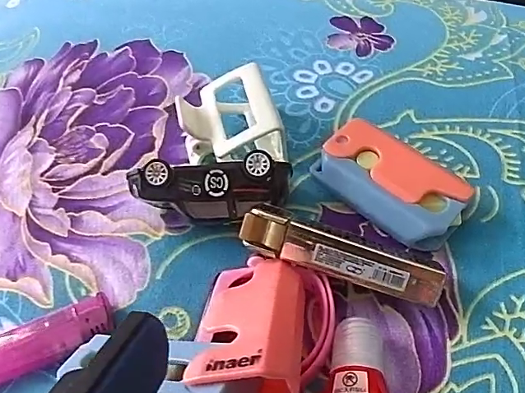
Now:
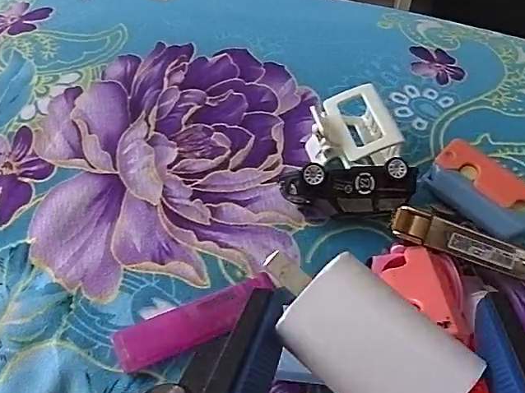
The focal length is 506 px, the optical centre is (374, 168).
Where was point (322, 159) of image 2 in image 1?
[192, 155]
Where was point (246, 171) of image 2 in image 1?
[117, 174]
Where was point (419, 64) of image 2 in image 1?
[338, 36]
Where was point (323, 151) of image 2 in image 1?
[195, 146]
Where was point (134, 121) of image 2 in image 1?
[22, 128]
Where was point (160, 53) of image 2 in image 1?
[64, 53]
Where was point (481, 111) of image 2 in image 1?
[408, 84]
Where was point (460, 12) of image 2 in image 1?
out of view
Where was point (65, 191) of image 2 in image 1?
out of view
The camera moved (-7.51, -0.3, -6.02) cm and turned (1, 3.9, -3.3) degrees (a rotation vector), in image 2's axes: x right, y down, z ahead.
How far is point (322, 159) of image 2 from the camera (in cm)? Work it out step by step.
Match in image 1: (192, 155)
Lens distortion: too large to triangulate
Estimated depth ≈ 29.7 cm
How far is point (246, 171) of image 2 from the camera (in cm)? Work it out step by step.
Match in image 1: (117, 174)
Lens distortion: too large to triangulate
Estimated depth ≈ 28.9 cm
